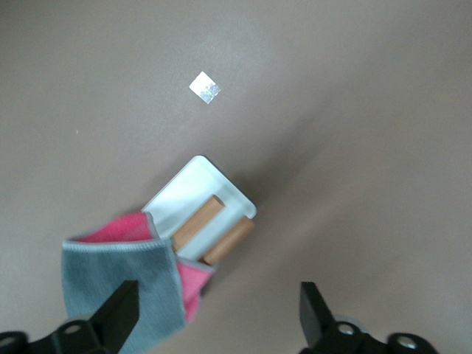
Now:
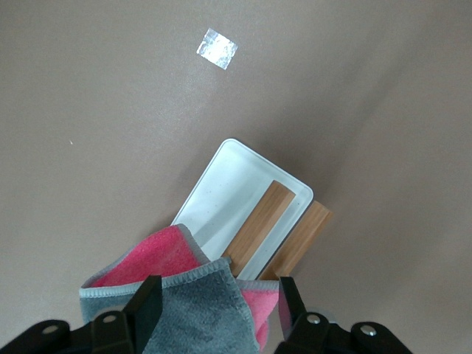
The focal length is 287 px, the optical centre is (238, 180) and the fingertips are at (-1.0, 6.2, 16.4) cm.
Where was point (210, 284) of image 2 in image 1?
[156, 254]
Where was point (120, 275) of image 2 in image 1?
[96, 237]
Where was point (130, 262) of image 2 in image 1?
[103, 231]
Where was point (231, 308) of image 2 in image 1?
[167, 273]
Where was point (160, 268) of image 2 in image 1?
[125, 238]
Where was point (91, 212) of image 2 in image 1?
[79, 188]
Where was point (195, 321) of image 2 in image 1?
[140, 276]
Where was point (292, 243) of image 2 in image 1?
[221, 240]
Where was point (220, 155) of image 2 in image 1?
[190, 166]
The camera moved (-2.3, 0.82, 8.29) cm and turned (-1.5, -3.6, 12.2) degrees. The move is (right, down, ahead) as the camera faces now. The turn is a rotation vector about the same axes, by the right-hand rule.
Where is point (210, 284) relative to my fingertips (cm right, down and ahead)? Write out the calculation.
Match in image 1: (156, 254)
Lens distortion: small
Without the rotation = (156, 254) rotated by (1.5, 3.6, -12.2) degrees = (192, 259)
Shift in y = 259 - 284 = -25 px
Pixels from centre = 259 - 180 = 79 px
Depth = (focal length * move down - pixels from centre * move ahead) / shift = (287 * 0.82 - 79 * 8.29) / (-25) = (235.34 - 654.91) / (-25) = -419.57 / (-25) = 16.8 cm
Right of the camera = (x - centre x) * depth / focal length = (210 - 238) * 16.8 / 287 = -1.6 cm
Down from the camera = (y - centre y) * depth / focal length = (284 - 180) * 16.8 / 287 = 6.1 cm
From the fingertips = (right, down, depth) - fingertips = (-1.6, 6.1, 16.8) - (-1.0, 6.2, 16.4) = (-0.6, -0.1, 0.4) cm
If I closed now, would that point be between the fingertips? yes
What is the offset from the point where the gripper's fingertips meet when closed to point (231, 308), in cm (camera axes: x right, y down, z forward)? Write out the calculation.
Match in image 1: (167, 273)
Lens distortion: small
Without the rotation = (167, 273) rotated by (1.5, 3.6, -12.2) degrees = (206, 275)
Shift in y = 275 - 308 = -33 px
Pixels from centre = 275 - 180 = 95 px
Depth = (focal length * move down - pixels from centre * move ahead) / shift = (287 * 0.82 - 95 * 8.29) / (-33) = (235.34 - 787.55) / (-33) = -552.21 / (-33) = 16.7 cm
Right of the camera = (x - centre x) * depth / focal length = (231 - 238) * 16.7 / 287 = -0.4 cm
Down from the camera = (y - centre y) * depth / focal length = (308 - 180) * 16.7 / 287 = 7.4 cm
From the fingertips = (right, down, depth) - fingertips = (-0.4, 7.4, 16.7) - (-1.0, 6.2, 16.4) = (0.6, 1.2, 0.3) cm
If I closed now, would that point be between the fingertips? maybe
